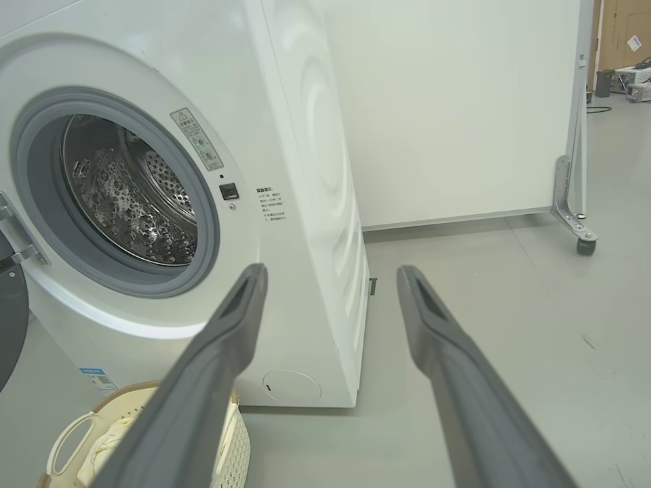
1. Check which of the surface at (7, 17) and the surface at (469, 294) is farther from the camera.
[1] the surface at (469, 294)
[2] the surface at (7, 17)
[1] the surface at (469, 294)
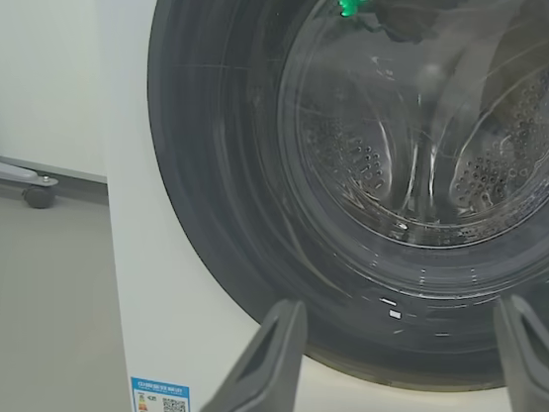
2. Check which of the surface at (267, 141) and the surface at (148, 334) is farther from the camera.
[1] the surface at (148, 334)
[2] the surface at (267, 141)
[1] the surface at (148, 334)
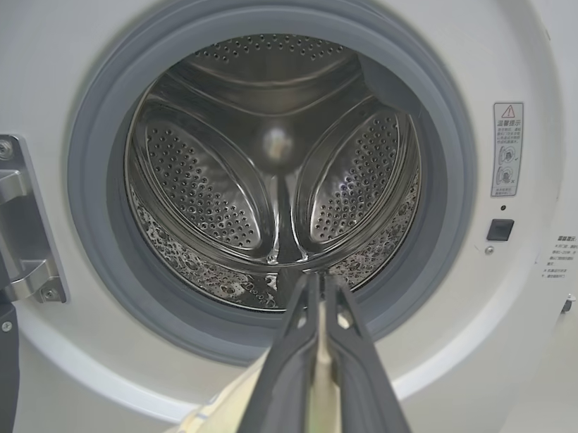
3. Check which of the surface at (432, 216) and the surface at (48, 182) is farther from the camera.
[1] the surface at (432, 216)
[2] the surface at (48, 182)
[1] the surface at (432, 216)
